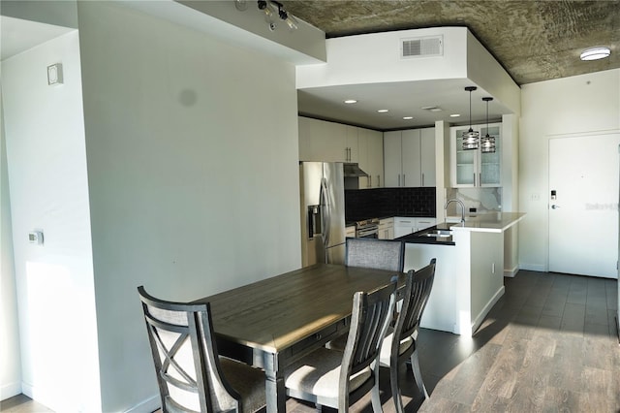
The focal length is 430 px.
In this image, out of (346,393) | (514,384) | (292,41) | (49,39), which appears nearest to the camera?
(346,393)

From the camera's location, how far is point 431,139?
7051 mm

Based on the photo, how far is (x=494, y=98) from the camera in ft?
15.8

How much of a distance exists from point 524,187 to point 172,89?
5.44 metres

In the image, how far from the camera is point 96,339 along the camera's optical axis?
2.49 metres

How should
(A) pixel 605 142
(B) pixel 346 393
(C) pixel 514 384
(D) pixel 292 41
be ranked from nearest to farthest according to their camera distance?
1. (B) pixel 346 393
2. (C) pixel 514 384
3. (D) pixel 292 41
4. (A) pixel 605 142

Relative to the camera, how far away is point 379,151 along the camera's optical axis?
7367 mm

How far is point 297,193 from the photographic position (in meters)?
4.14

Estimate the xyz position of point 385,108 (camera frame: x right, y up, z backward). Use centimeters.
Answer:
(90, 118, -522)

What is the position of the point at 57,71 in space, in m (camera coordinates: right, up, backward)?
(-1.45, 0.78, -2.49)

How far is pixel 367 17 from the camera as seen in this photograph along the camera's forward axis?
139 inches

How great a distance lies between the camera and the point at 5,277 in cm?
301

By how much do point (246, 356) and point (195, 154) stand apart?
5.26ft

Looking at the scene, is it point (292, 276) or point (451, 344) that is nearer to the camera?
point (292, 276)

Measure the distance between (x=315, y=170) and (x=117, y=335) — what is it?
2770 millimetres

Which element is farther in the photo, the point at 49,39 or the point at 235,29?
the point at 235,29

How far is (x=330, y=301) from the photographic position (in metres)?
2.48

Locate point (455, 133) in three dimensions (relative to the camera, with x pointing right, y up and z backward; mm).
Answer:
(2241, 1124, -6664)

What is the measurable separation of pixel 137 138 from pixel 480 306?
11.5 ft

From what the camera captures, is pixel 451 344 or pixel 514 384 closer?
pixel 514 384

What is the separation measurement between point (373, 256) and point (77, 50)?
2.42 meters

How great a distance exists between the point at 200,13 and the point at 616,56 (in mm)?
4923

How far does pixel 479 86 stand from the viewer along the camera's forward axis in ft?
13.6
